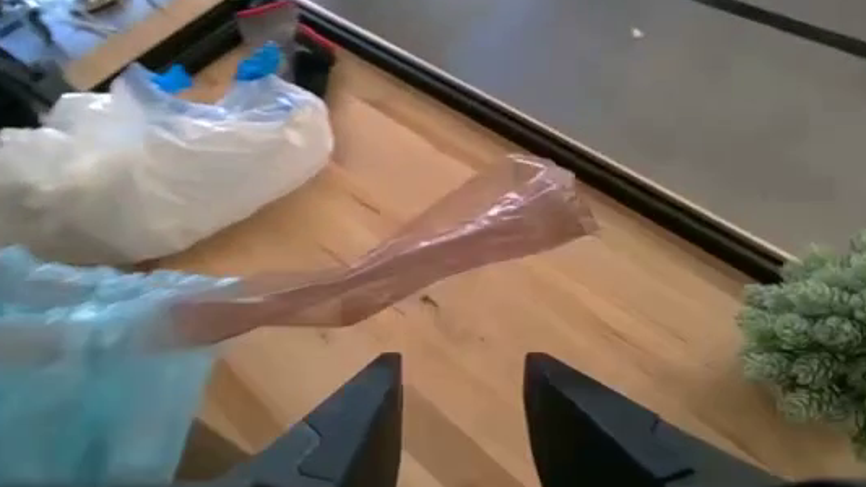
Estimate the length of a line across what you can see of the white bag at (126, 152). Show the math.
Real size ≈ 18.8 cm
Opposite edges: (101, 94), (169, 254)
Size in the image = √((169 - 101)² + (254 - 94)²) = 174 px
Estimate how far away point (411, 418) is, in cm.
44.3
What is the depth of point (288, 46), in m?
0.68
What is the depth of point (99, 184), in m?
0.51
